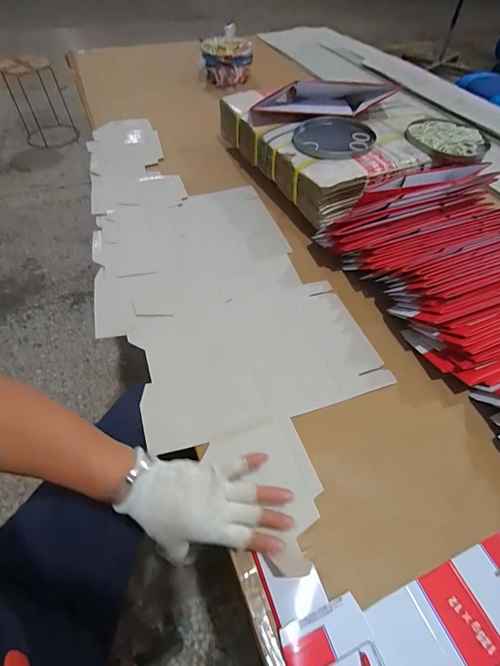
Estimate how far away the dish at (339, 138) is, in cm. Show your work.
Edge pixels: (292, 138), (376, 138)
Real size ≈ 17.9 cm
Size in the image = 376 − 292 = 84 px
Focal length ≈ 350 px
Distance = focal length × real size ÷ size in the image = 350 × 17.9 ÷ 84 = 74.6 cm
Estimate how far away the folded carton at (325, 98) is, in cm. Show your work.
Edge pixels: (265, 97), (389, 97)
Real size ≈ 27.6 cm
Size in the image = 389 − 265 = 124 px
Distance = focal length × real size ÷ size in the image = 350 × 27.6 ÷ 124 = 77.9 cm
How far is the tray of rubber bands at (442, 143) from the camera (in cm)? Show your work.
Edge pixels: (405, 130), (489, 150)
Real size ≈ 18.2 cm
Size in the image = √((489 − 405)² + (150 − 130)²) = 86 px
Distance = focal length × real size ÷ size in the image = 350 × 18.2 ÷ 86 = 74.1 cm
